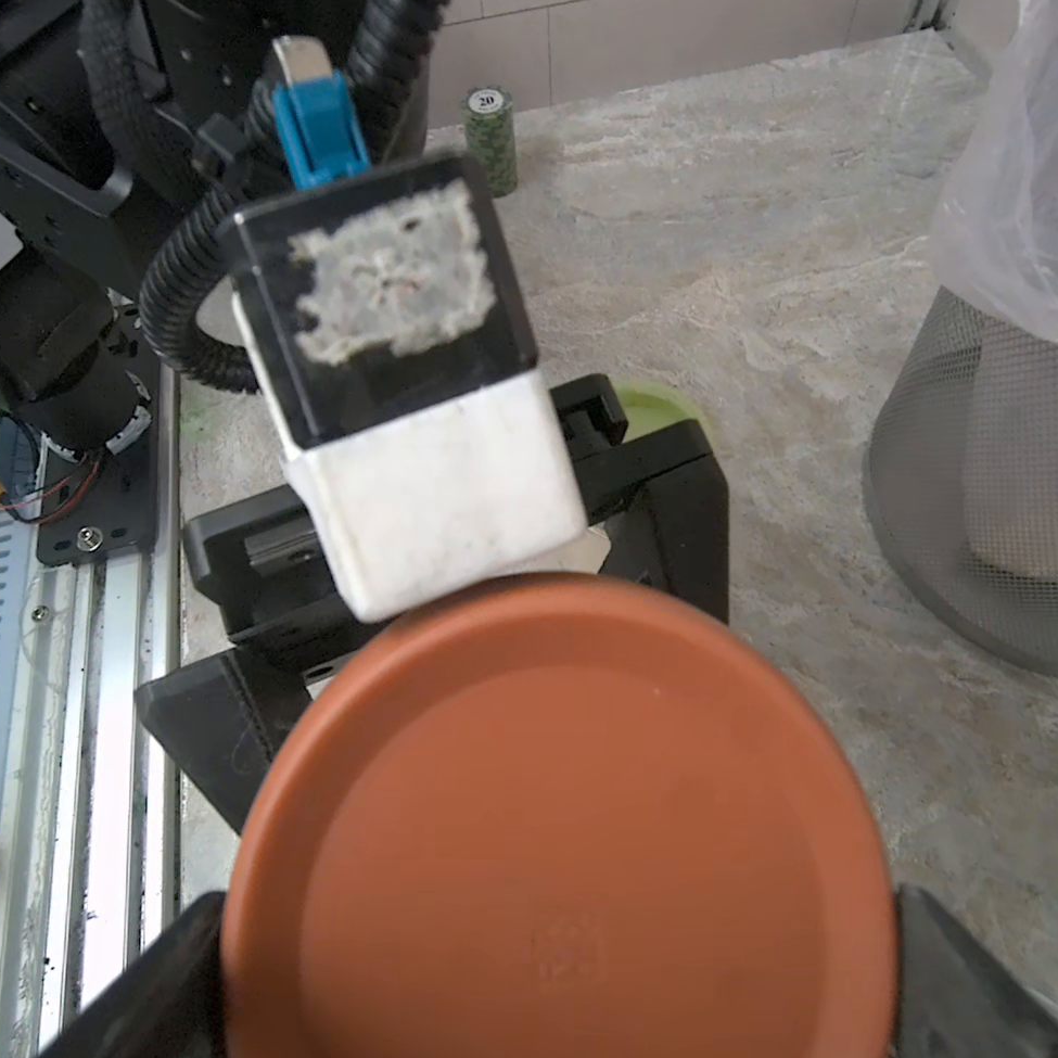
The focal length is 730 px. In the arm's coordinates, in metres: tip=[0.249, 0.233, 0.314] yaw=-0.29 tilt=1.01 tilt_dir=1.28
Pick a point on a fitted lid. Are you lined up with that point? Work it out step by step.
Fitted lid: at (563, 891)
Where the gripper would land if it went straight down: (546, 924)
Error right in the image ≈ 0.002 m
Error up in the image ≈ 0.003 m
Image right, in the arm's axes = (cos(yaw), sin(yaw)) = (cos(-0.29), sin(-0.29)) = (0.958, -0.286)
Image up, in the arm's axes = (-sin(yaw), cos(yaw)) = (0.286, 0.958)
Move = error right × image right + error up × image up = 0.002 × (0.958, -0.286) + 0.003 × (0.286, 0.958) = (0.003, 0.002) m
New position = tip + move = (0.249, 0.233) + (0.003, 0.002) = (0.252, 0.235) m
Length of the move = √(0.003² + 0.002²) = 0.004 m
Lined up (within 0.02 m)? 0.004 < 0.02, so yes
